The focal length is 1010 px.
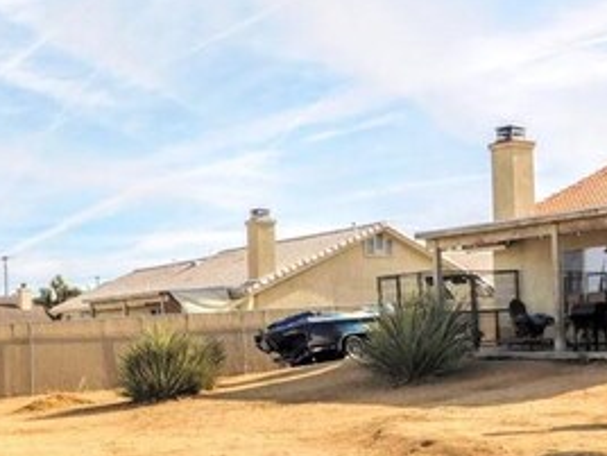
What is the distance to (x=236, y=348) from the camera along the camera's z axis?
26.6 m

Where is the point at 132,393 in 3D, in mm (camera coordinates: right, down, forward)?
(-3203, 3097, 18659)

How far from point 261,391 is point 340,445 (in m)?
7.64

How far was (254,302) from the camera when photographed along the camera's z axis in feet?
117

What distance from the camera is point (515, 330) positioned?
2087 cm

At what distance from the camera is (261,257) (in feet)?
124

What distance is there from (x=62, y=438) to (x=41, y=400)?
7630 mm

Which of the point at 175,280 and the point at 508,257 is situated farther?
the point at 175,280

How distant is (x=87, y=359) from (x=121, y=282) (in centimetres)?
2706

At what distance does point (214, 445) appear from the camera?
11853 millimetres

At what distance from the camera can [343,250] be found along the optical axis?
37.5 meters

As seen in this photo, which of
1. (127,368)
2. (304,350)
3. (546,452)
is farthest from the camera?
(304,350)

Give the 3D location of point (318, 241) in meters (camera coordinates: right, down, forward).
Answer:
(0.56, 0.58, 40.28)

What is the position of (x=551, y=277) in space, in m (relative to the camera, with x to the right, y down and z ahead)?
(5.52, 1.14, 22.87)

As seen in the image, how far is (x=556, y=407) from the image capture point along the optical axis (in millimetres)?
12939

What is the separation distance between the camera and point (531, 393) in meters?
14.5

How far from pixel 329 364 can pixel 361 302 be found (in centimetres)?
1534

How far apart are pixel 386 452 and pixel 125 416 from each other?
7416 millimetres

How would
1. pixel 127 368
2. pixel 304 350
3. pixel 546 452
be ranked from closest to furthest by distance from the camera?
pixel 546 452, pixel 127 368, pixel 304 350

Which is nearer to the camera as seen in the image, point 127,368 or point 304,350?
point 127,368

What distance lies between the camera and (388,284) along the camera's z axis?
3460cm

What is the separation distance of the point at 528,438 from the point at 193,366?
31.5 ft

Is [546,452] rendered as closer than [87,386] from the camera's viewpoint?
Yes
